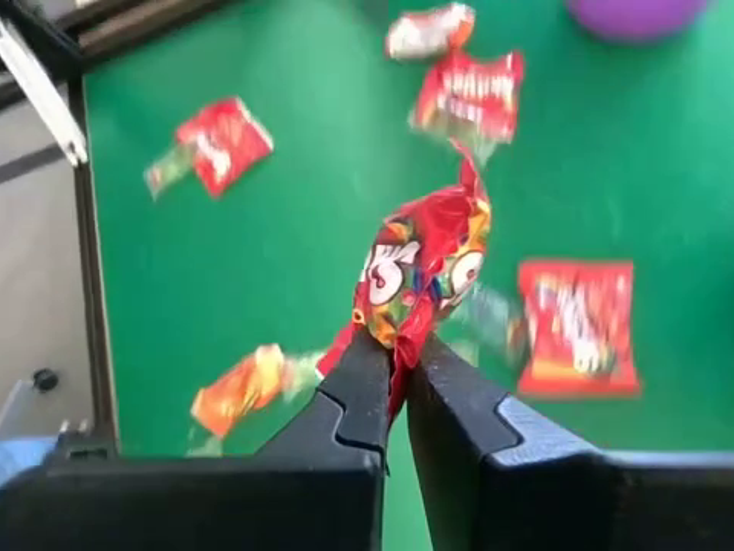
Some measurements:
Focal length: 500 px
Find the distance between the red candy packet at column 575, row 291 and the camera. 35.2cm
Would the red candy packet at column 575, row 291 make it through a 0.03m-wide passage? No
